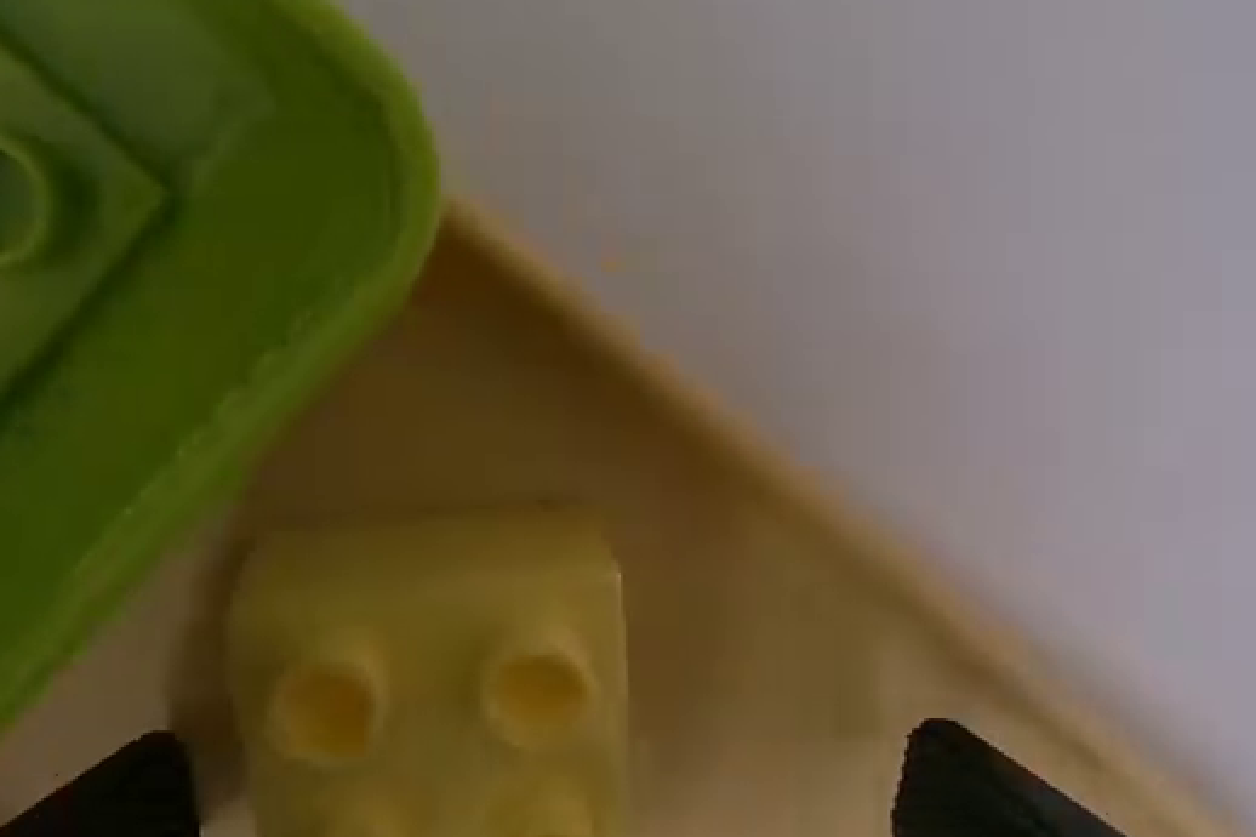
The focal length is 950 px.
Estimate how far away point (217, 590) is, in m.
0.096
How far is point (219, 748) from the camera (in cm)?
10.0
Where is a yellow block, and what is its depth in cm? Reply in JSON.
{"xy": [440, 746], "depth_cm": 8.0}
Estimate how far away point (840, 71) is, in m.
0.091
